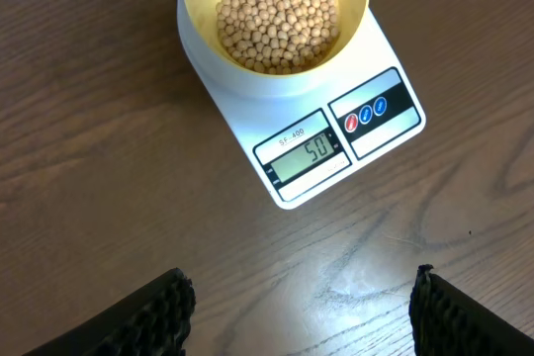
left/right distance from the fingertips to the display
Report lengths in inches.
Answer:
0.3 inches right.
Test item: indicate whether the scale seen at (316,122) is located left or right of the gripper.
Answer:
Right.
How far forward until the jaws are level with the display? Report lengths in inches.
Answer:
7.2 inches.
